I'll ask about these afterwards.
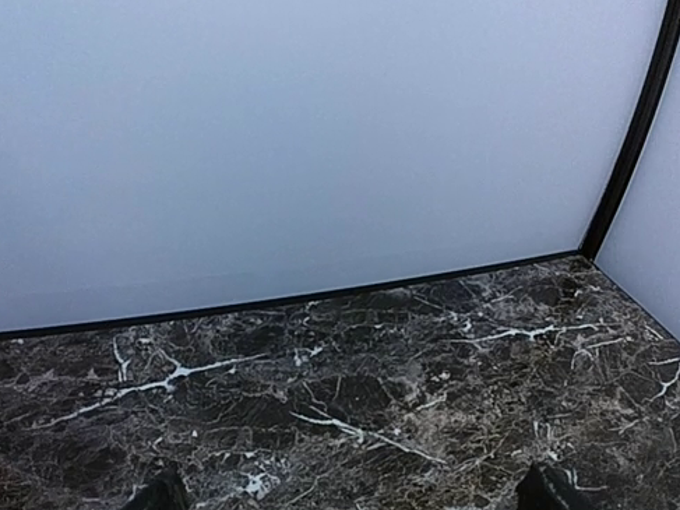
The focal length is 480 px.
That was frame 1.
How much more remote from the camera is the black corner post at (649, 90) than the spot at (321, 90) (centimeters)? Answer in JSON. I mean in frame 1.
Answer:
{"estimate_cm": 19.6}
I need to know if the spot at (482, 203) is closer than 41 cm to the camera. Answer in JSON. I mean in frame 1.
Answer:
{"estimate": false}
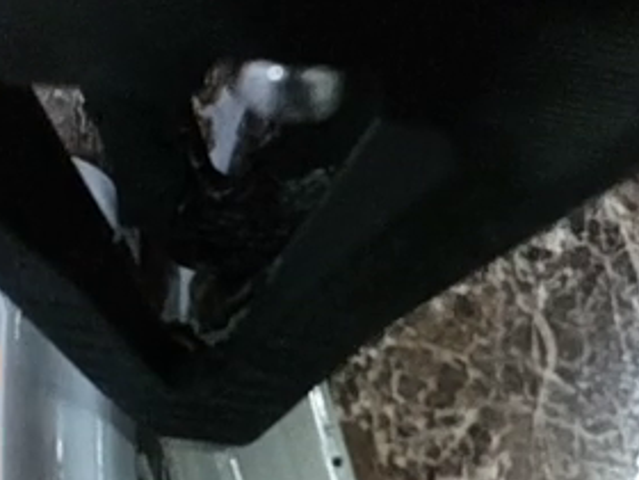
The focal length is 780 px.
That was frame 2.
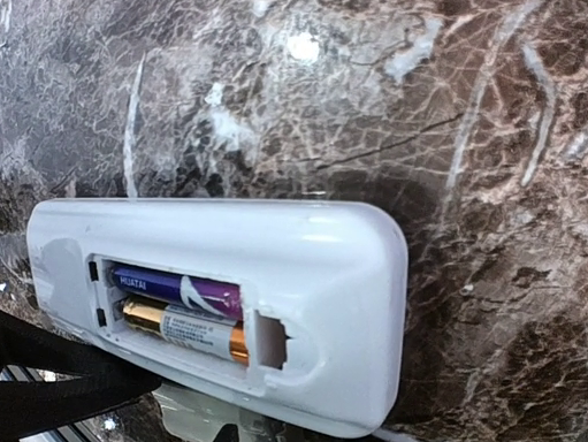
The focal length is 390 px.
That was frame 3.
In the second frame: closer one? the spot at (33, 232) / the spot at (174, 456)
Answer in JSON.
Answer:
{"estimate": "spot at (33, 232)"}
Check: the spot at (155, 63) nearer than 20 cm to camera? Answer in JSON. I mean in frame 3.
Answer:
{"estimate": true}
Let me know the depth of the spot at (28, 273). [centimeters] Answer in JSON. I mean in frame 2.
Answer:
{"estimate_cm": 6.4}
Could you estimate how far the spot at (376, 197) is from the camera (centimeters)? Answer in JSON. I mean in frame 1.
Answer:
{"estimate_cm": 63.3}
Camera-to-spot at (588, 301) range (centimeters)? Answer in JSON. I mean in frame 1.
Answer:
{"estimate_cm": 73.1}
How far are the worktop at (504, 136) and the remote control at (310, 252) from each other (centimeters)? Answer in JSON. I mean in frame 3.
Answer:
{"estimate_cm": 4.2}
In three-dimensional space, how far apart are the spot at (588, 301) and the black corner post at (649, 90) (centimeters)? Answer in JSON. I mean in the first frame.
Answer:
{"estimate_cm": 40.5}
